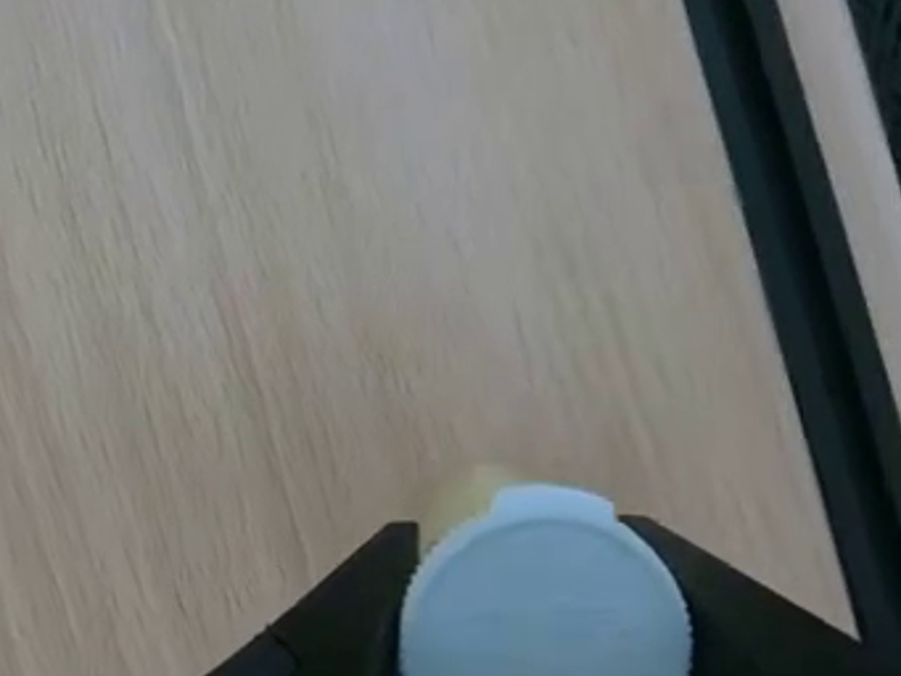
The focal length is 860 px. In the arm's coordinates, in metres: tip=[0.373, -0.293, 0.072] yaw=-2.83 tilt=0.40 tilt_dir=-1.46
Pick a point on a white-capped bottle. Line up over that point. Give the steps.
White-capped bottle: at (548, 642)
Where the gripper would land: (515, 557)
Error right in the picture ≈ -0.002 m
Error up in the picture ≈ -0.004 m
Picture right, in the arm's axes = (cos(yaw), sin(yaw)) = (cos(-2.83), sin(-2.83)) = (-0.952, -0.307)
Picture up, in the arm's axes = (-sin(yaw), cos(yaw)) = (0.307, -0.952)
Move = error right × picture right + error up × picture up = -0.002 × (-0.952, -0.307) + (-0.004) × (0.307, -0.952) = (0.001, 0.004) m
Target = tip + move = (0.373, -0.293) + (0.001, 0.004) = (0.374, -0.289) m
Length of the move = √(0.001² + 0.004²) = 0.004 m
Already lined up (within 0.02 m)? 0.004 < 0.02, so yes
